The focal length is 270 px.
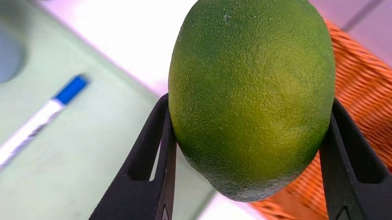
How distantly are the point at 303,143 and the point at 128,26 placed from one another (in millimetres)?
316

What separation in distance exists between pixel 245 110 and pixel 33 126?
0.959 ft

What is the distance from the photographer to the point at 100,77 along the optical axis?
1.091 feet

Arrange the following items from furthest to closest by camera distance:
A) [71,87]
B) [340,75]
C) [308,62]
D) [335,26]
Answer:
[71,87] > [340,75] > [335,26] > [308,62]

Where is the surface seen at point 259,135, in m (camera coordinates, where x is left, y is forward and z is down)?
(-0.020, 0.083, 0.008)

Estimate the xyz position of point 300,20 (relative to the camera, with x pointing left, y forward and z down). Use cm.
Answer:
(-3.4, 8.3, -2.9)

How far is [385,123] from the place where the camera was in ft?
0.942

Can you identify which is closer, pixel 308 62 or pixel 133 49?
pixel 308 62

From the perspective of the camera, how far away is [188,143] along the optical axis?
0.097 meters

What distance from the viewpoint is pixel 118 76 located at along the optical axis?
1.093 feet

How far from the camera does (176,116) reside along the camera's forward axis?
99 millimetres

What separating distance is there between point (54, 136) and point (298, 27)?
0.307m

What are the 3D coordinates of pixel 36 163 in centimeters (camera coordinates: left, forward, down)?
(17.4, 30.8, 5.9)

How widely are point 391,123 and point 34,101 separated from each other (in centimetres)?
41.2

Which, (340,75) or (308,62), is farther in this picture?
(340,75)

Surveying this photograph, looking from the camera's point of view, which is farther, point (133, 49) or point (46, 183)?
point (133, 49)

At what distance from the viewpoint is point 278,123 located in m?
0.082

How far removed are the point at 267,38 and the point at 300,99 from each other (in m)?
0.022

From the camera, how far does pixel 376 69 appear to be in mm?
256

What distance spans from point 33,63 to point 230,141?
329 mm

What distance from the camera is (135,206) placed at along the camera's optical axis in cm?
7.8

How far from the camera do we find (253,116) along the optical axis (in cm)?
8.1

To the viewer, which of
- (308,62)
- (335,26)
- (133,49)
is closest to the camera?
(308,62)
